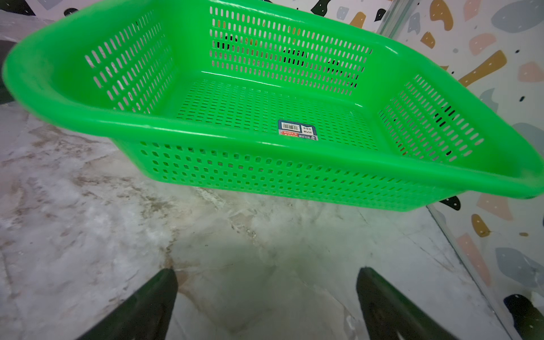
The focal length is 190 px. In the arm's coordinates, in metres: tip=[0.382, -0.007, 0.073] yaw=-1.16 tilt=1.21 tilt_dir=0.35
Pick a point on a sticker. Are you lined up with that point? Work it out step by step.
Sticker: at (293, 129)
Spot straight below the gripper: (254, 301)
Gap right in the picture ≈ 0.041 m
Gap up in the picture ≈ 0.189 m
Picture right, in the arm's axes = (cos(yaw), sin(yaw)) = (cos(-1.16), sin(-1.16)) = (0.399, -0.917)
Picture up, in the arm's axes = (-sin(yaw), cos(yaw)) = (0.917, 0.399)
Move = gap right × picture right + gap up × picture up = 0.041 × (0.399, -0.917) + 0.189 × (0.917, 0.399) = (0.190, 0.038) m
Target = tip + move = (0.382, -0.007) + (0.190, 0.038) = (0.572, 0.031) m
Distance to move = √(0.190² + 0.038²) = 0.194 m
Lined up (within 0.02 m)? 0.194 ≥ 0.02, so no
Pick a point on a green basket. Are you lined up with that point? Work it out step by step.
Green basket: at (186, 79)
Spot straight below the gripper: (254, 301)
Gap right in the picture ≈ -0.119 m
Gap up in the picture ≈ 0.249 m
Picture right, in the arm's axes = (cos(yaw), sin(yaw)) = (cos(-1.16), sin(-1.16)) = (0.399, -0.917)
Picture up, in the arm's axes = (-sin(yaw), cos(yaw)) = (0.917, 0.399)
Move = gap right × picture right + gap up × picture up = -0.119 × (0.399, -0.917) + 0.249 × (0.917, 0.399) = (0.181, 0.208) m
Target = tip + move = (0.382, -0.007) + (0.181, 0.208) = (0.563, 0.201) m
Distance to move = √(0.181² + 0.208²) = 0.276 m
Lined up (within 0.02 m)? 0.276 ≥ 0.02, so no
